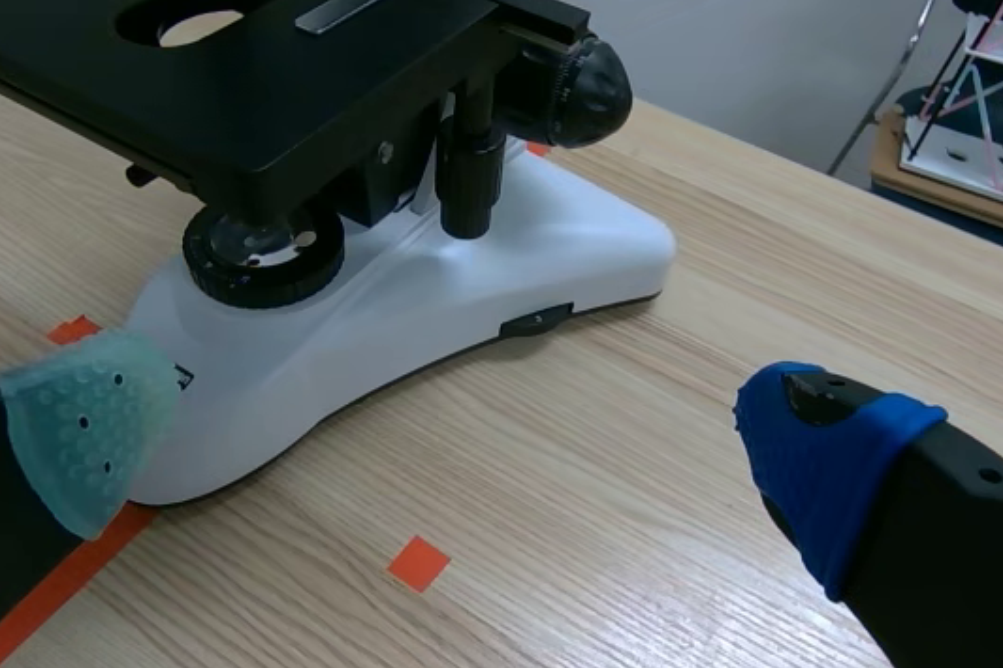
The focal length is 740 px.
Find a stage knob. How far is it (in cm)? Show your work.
Position in the image: (471, 160)
Endpoints: (437, 178), (501, 184)
Size in pixels = √((501 - 437)² + (184 - 178)²) = 64 px
Real size ≈ 2.5 cm
Distance = focal length · real size / size in pixels = 740 · 2.5 / 64 = 28.9 cm
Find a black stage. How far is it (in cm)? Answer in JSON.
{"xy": [217, 72], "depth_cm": 19.9}
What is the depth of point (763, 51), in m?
1.279
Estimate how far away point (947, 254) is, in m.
0.476
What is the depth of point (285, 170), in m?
0.183
